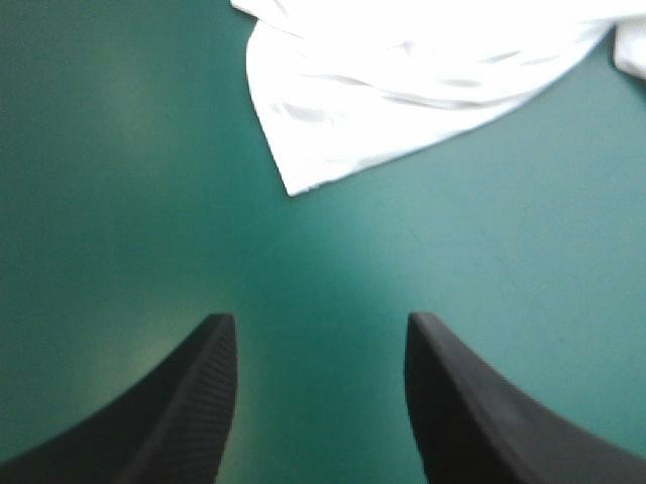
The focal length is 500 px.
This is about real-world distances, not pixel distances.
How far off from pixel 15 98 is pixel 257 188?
20.6 centimetres

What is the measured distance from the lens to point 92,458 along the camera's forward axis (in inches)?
2.49

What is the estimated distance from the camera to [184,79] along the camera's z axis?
379mm

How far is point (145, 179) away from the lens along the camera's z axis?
1.212 ft

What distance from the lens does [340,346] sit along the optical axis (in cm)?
33.8

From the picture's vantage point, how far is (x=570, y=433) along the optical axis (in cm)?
7.1

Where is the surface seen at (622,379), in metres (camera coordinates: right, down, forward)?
(0.192, 0.103, 0.319)

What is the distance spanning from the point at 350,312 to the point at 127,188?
18.7 cm

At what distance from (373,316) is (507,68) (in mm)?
196

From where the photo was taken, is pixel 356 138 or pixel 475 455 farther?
pixel 356 138

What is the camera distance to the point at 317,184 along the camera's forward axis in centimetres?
35.3

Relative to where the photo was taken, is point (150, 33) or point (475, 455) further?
point (150, 33)

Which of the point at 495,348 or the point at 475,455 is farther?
the point at 495,348

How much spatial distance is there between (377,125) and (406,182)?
1.77 inches

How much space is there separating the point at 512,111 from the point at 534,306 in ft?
0.44

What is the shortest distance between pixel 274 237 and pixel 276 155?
2.33 inches

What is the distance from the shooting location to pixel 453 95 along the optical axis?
34.9cm

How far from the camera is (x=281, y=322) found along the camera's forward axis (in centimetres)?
34.4

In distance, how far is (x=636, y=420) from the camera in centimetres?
31.5

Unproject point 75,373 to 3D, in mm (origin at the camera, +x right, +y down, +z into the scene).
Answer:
(-170, 110, 352)

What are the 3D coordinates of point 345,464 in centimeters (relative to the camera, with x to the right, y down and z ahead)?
(1.7, 16.1, 32.7)
